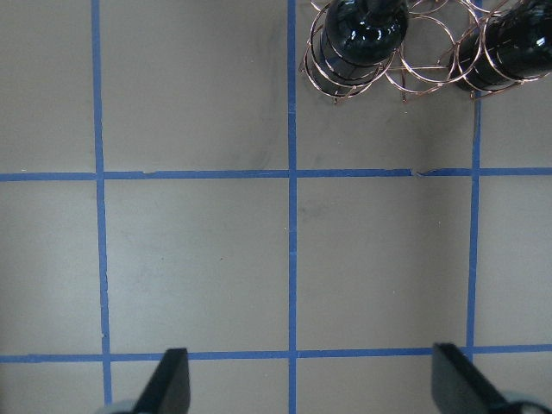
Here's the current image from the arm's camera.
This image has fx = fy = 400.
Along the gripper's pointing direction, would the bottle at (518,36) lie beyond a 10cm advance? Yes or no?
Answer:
yes
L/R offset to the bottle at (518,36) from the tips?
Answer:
right by 20.3cm
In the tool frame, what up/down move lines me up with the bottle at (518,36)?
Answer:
up by 19.2cm
